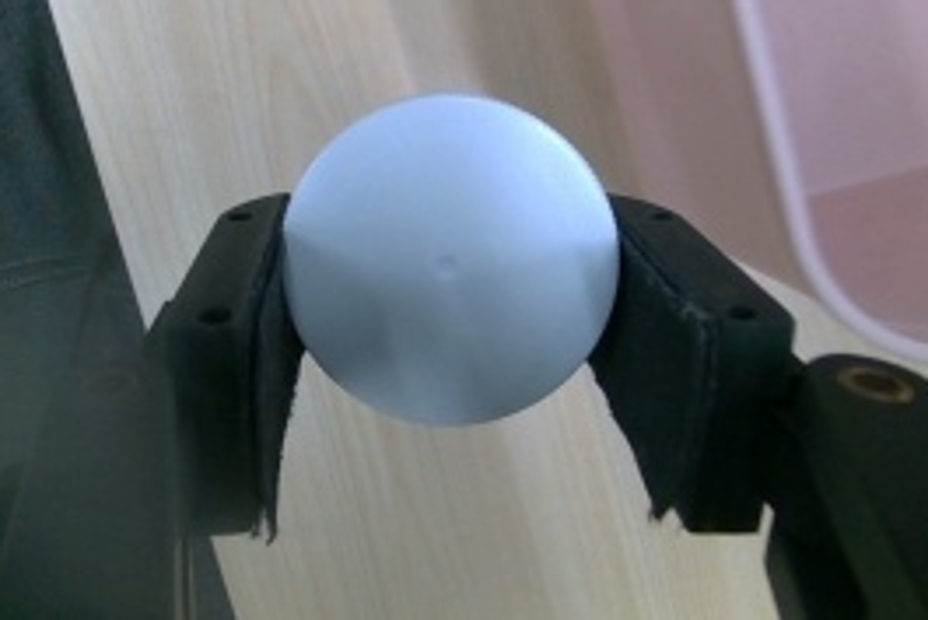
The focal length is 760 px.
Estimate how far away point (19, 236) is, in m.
0.341
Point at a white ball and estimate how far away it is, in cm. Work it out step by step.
Location: (449, 229)
Edges: (285, 259), (618, 259)
Size in pixels = 618 - 285 = 333 px
Actual size ≈ 4.0 cm
Depth = focal length · actual size / size in pixels = 760 · 4.0 / 333 = 9.1 cm
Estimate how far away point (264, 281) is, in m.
0.083
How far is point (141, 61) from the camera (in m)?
0.254
